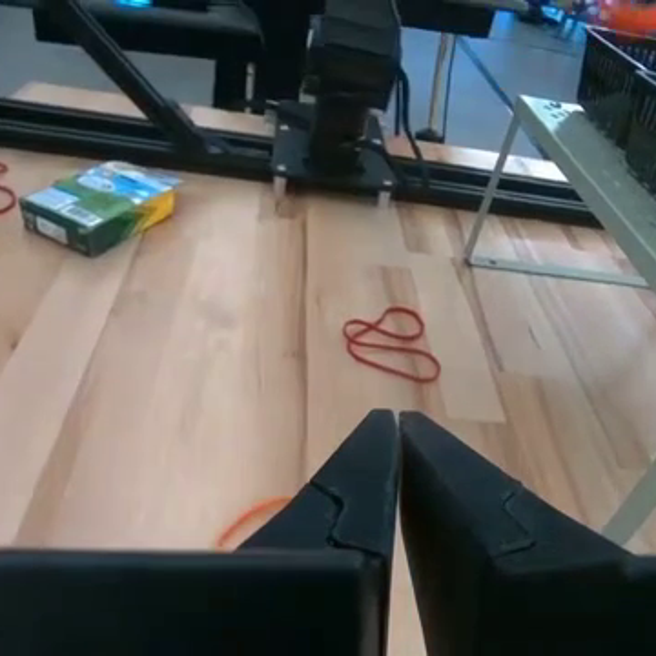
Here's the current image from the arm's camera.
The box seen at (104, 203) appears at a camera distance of 18.4 in.
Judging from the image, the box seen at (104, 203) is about 4.6 in long.
